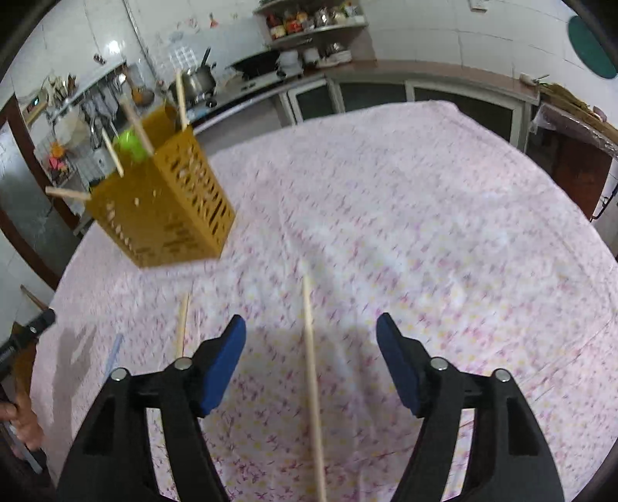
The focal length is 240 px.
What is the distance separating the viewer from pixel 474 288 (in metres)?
0.143

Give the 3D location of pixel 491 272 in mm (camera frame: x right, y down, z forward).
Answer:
(141, 14, 144)

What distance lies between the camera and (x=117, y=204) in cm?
18.4

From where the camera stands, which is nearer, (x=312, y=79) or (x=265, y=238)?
(x=265, y=238)

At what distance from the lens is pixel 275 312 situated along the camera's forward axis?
0.585 ft

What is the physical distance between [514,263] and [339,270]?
151mm

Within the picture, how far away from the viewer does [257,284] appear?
7.91 inches

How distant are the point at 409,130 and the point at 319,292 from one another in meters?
0.304

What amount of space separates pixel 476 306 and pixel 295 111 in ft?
4.160

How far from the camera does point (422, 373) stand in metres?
0.068

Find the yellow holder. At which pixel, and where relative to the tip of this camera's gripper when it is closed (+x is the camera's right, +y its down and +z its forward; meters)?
(162, 205), offset (-0.138, -0.082, 0.059)

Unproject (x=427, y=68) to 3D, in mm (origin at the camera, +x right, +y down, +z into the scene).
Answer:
(538, -847, 738)

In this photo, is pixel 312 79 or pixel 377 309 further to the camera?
pixel 312 79

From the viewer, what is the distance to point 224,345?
0.088 m

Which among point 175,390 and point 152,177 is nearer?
point 175,390

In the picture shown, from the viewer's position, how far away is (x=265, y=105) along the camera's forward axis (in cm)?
103.4

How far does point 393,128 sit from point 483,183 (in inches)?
7.46

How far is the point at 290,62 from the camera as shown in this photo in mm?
1238
